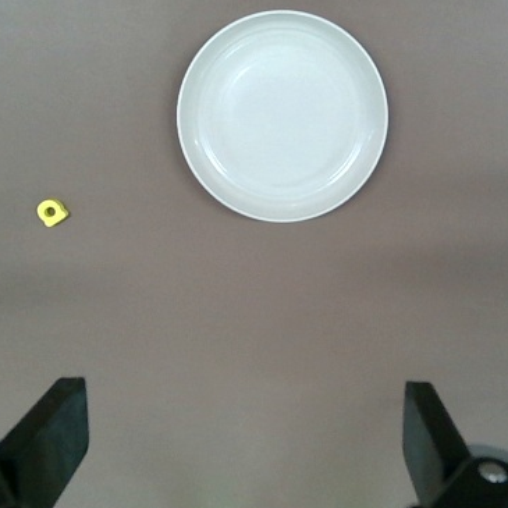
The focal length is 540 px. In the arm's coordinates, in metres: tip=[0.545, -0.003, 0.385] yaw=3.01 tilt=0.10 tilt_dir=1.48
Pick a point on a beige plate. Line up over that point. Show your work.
Beige plate: at (283, 114)
Where the gripper would land: (269, 174)
Error right in the picture ~ 0.015 m
Error up in the picture ~ 0.059 m
Picture right, in the arm's axes = (cos(yaw), sin(yaw)) = (cos(3.01), sin(3.01)) = (-0.991, 0.131)
Picture up, in the arm's axes = (-sin(yaw), cos(yaw)) = (-0.131, -0.991)
Move = error right * picture right + error up * picture up = 0.015 * (-0.991, 0.131) + 0.059 * (-0.131, -0.991) = (-0.023, -0.057) m
New position = tip + move = (0.545, -0.003) + (-0.023, -0.057) = (0.522, -0.060) m
Distance to move = sqrt((-0.023)**2 + (-0.057)**2) = 0.061 m
Already lined up (within 0.02 m)? 0.061 >= 0.02, so no
